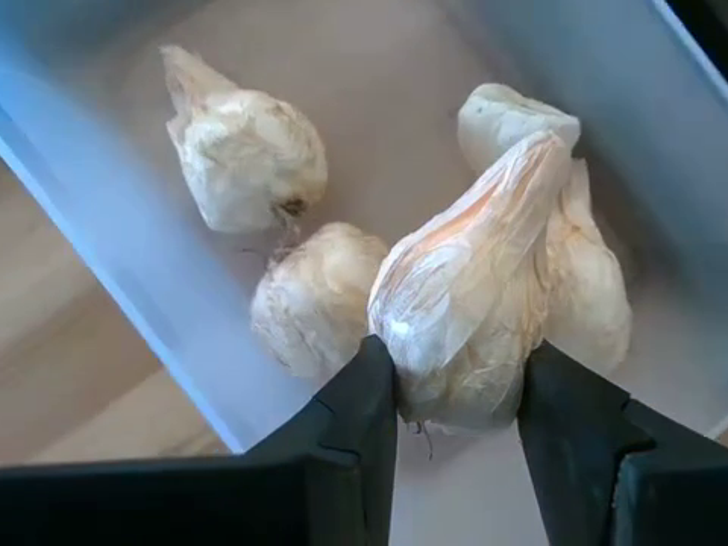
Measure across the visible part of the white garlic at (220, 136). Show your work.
Physical size ≈ 3.3 cm
Edge pixels: (178, 151), (295, 110)
Size in the image = √((295 − 178)² + (151 − 110)²) = 124 px
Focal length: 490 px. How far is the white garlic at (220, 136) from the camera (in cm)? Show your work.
Distance from the camera = focal length × physical size ÷ size in the image = 490 × 3.3 ÷ 124 = 13.0 cm
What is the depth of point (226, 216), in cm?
13.3
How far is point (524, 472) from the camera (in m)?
0.17
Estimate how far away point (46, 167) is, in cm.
9.8
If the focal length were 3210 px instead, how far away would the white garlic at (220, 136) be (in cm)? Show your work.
Distance from the camera = focal length × physical size ÷ size in the image = 3210 × 3.3 ÷ 124 = 85.4 cm
